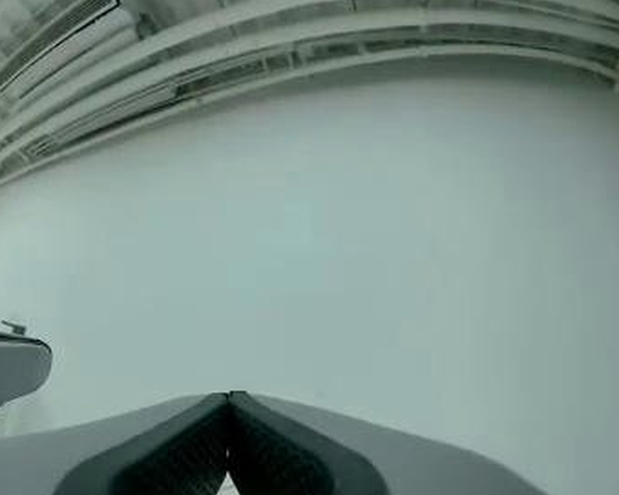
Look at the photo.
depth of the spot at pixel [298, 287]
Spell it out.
Forty inches.
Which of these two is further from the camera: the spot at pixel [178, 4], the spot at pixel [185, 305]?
The spot at pixel [178, 4].
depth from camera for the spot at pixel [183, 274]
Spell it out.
Forty-three inches.
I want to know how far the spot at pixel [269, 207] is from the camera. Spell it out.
Forty-seven inches.
